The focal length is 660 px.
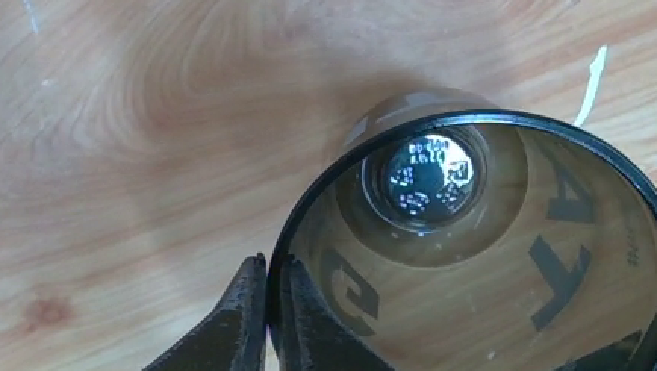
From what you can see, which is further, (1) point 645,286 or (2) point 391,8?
(2) point 391,8

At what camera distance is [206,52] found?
20.8 cm

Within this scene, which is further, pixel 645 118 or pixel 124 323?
pixel 645 118

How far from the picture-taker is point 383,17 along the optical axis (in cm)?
22.0

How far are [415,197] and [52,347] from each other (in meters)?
0.14

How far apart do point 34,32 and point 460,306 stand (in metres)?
0.15

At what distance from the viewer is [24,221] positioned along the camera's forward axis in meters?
0.21

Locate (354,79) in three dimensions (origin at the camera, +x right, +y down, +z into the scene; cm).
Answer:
(0.8, -3.6, 22.3)

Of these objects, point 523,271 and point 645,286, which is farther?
point 523,271

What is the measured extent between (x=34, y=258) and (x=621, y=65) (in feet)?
0.72

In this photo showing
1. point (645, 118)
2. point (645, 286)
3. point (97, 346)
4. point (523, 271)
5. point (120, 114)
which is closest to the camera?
point (645, 286)

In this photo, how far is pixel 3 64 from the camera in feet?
0.63

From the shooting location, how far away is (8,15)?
0.19 metres

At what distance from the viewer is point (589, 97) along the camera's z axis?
248mm

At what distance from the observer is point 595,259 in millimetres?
172

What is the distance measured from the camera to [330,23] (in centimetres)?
21.6

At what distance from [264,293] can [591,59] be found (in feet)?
0.57

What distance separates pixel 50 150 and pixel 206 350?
13.8 cm

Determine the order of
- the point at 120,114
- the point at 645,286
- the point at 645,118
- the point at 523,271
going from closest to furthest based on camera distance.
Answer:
the point at 645,286 < the point at 523,271 < the point at 120,114 < the point at 645,118

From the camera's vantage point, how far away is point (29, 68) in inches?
7.68

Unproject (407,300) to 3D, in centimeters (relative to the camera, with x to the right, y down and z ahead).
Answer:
(2.2, 3.3, 18.8)

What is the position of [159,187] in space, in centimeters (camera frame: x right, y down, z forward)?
(-5.7, 0.1, 21.6)

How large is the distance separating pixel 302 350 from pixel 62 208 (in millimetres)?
145
